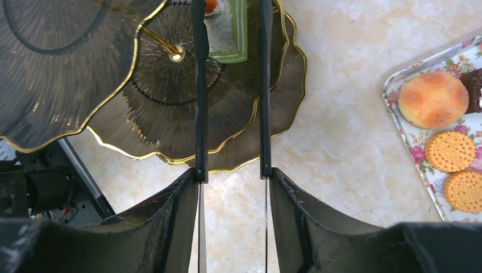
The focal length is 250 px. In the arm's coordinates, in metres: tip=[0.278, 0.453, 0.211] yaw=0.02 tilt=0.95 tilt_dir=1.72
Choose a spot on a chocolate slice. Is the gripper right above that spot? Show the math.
Chocolate slice: at (470, 79)
Going straight down, the gripper lands at: (261, 162)
Gap right in the picture ≈ 0.235 m
Gap up in the picture ≈ 0.093 m
Picture right, in the arm's axes = (cos(yaw), sin(yaw)) = (cos(0.02), sin(0.02)) = (1.000, 0.020)
Picture up, in the arm's axes = (-sin(yaw), cos(yaw)) = (-0.020, 1.000)
Move = gap right × picture right + gap up × picture up = 0.235 × (1.000, 0.020) + 0.093 × (-0.020, 1.000) = (0.233, 0.098) m
Target = tip + move = (0.278, 0.453) + (0.233, 0.098) = (0.511, 0.551) m
Distance to move = √(0.233² + 0.098²) = 0.253 m
Lined up (within 0.02 m)? 0.253 ≥ 0.02, so no
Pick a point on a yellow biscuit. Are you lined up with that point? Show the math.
Yellow biscuit: at (451, 146)
Going straight down, the gripper lands at: (261, 162)
Gap right in the picture ≈ 0.221 m
Gap up in the picture ≈ 0.021 m
Picture right, in the arm's axes = (cos(yaw), sin(yaw)) = (cos(0.02), sin(0.02)) = (1.000, 0.020)
Picture up, in the arm's axes = (-sin(yaw), cos(yaw)) = (-0.020, 1.000)
Move = gap right × picture right + gap up × picture up = 0.221 × (1.000, 0.020) + 0.021 × (-0.020, 1.000) = (0.221, 0.025) m
Target = tip + move = (0.278, 0.453) + (0.221, 0.025) = (0.499, 0.478) m
Distance to move = √(0.221² + 0.025²) = 0.222 m
Lined up (within 0.02 m)? 0.222 ≥ 0.02, so no
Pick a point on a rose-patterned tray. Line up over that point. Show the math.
Rose-patterned tray: at (459, 60)
Going straight down, the gripper lands at: (261, 162)
Gap right in the picture ≈ 0.239 m
Gap up in the picture ≈ 0.123 m
Picture right, in the arm's axes = (cos(yaw), sin(yaw)) = (cos(0.02), sin(0.02)) = (1.000, 0.020)
Picture up, in the arm's axes = (-sin(yaw), cos(yaw)) = (-0.020, 1.000)
Move = gap right × picture right + gap up × picture up = 0.239 × (1.000, 0.020) + 0.123 × (-0.020, 1.000) = (0.237, 0.128) m
Target = tip + move = (0.278, 0.453) + (0.237, 0.128) = (0.515, 0.581) m
Distance to move = √(0.237² + 0.128²) = 0.269 m
Lined up already (within 0.02 m)? 0.269 ≥ 0.02, so no
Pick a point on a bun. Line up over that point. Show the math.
Bun: at (434, 94)
Going straight down, the gripper lands at: (261, 162)
Gap right in the picture ≈ 0.192 m
Gap up in the picture ≈ 0.076 m
Picture right, in the arm's axes = (cos(yaw), sin(yaw)) = (cos(0.02), sin(0.02)) = (1.000, 0.020)
Picture up, in the arm's axes = (-sin(yaw), cos(yaw)) = (-0.020, 1.000)
Move = gap right × picture right + gap up × picture up = 0.192 × (1.000, 0.020) + 0.076 × (-0.020, 1.000) = (0.190, 0.080) m
Target = tip + move = (0.278, 0.453) + (0.190, 0.080) = (0.468, 0.533) m
Distance to move = √(0.190² + 0.080²) = 0.206 m
Lined up already (within 0.02 m)? 0.206 ≥ 0.02, so no
